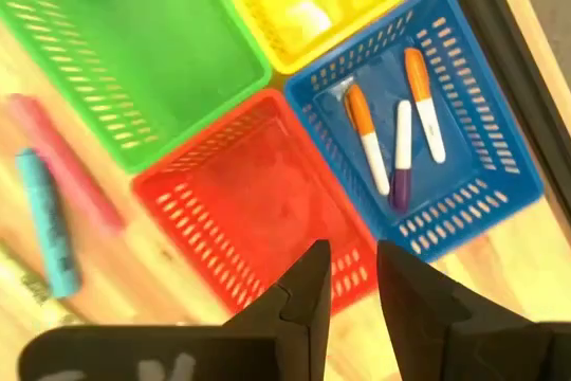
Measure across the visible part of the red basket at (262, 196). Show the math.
True span ≈ 11.4 cm
Edges: (198, 272), (335, 179)
Span in pixels = sqrt((335 - 198)^2 + (272 - 179)^2) = 166 px
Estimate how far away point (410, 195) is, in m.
0.276
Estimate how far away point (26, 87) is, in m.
0.253
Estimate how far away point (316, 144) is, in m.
0.214
